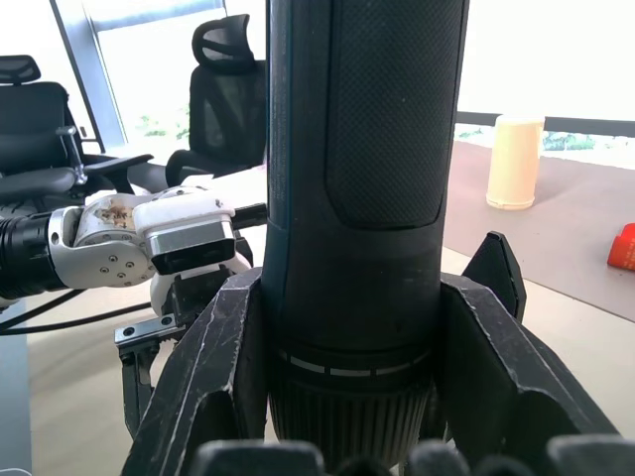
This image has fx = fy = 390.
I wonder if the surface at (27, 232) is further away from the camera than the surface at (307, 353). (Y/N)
Y.
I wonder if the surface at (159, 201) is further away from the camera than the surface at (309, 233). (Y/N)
Y.
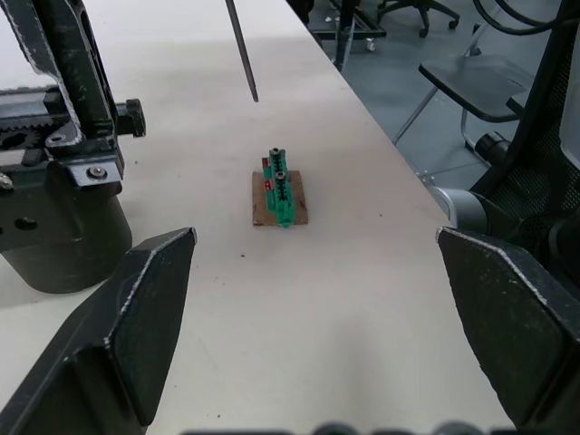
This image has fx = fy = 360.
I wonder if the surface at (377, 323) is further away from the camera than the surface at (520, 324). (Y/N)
Y.
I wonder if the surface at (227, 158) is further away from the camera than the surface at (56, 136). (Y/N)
Y.
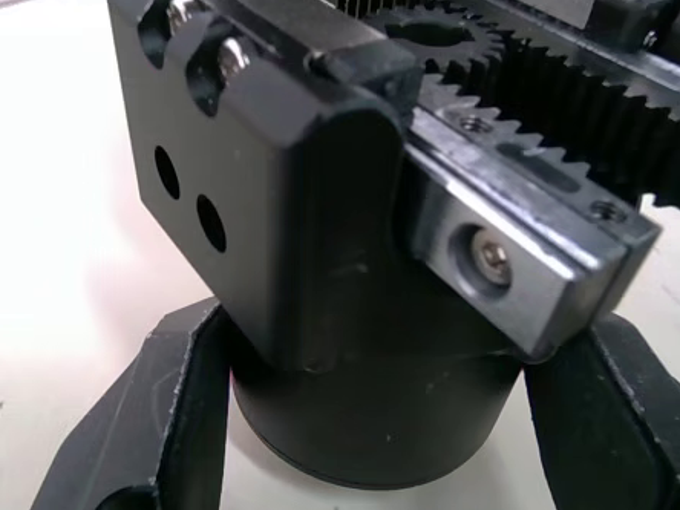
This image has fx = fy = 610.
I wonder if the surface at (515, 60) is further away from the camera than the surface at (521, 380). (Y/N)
N.
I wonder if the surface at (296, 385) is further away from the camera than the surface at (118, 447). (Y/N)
Y.
